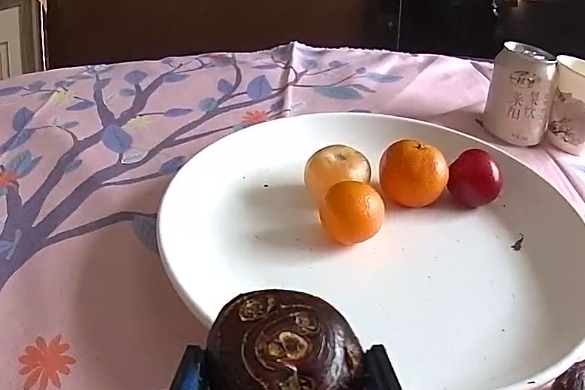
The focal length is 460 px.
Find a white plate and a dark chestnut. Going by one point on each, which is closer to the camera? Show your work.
White plate: at (476, 321), depth: about 22.4 cm
Dark chestnut: at (283, 355), depth: about 10.8 cm
Comparison: 10.8 < 22.4
Closer to the camera: dark chestnut
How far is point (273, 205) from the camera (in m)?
0.298
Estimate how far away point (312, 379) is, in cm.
10.5
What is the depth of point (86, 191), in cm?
31.4
